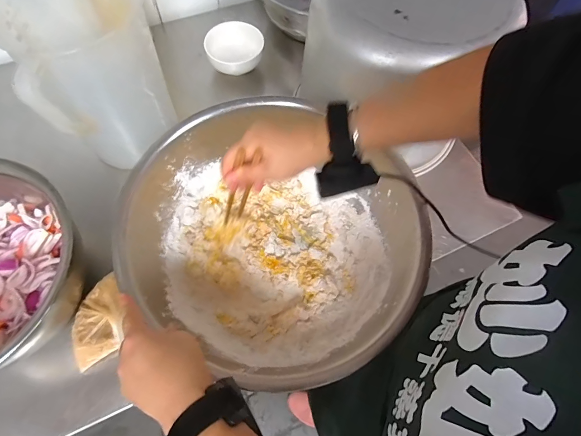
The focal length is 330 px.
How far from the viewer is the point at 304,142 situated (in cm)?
34.6

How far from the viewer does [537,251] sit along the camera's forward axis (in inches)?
8.68

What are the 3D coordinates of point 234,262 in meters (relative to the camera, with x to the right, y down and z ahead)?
(-0.093, 0.073, 0.531)

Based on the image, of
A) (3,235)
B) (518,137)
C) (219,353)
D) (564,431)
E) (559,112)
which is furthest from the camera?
(3,235)

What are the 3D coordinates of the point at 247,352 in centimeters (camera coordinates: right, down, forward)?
(-5.9, 18.0, 43.5)

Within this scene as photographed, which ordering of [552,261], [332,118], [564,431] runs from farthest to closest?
[332,118] > [552,261] > [564,431]

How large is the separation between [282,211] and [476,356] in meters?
0.398

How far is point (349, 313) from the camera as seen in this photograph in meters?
0.469

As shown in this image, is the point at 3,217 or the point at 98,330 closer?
the point at 98,330

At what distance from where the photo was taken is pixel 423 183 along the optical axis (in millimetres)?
631

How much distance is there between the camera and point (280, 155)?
0.351 m

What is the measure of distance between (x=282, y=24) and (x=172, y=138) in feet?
1.348

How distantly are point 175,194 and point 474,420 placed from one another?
467mm

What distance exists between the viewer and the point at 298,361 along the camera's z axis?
425 mm

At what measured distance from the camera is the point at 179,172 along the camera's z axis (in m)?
0.513

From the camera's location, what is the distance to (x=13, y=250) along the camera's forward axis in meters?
0.466

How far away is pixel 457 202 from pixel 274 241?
1.156 feet

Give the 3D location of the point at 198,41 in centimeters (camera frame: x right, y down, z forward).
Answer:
(-21.2, -40.2, 73.2)

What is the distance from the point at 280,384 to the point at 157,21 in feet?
2.719

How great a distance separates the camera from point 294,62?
77.9cm

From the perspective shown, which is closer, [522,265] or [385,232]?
[522,265]

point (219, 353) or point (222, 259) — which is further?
point (222, 259)

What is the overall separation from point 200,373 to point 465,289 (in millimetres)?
246
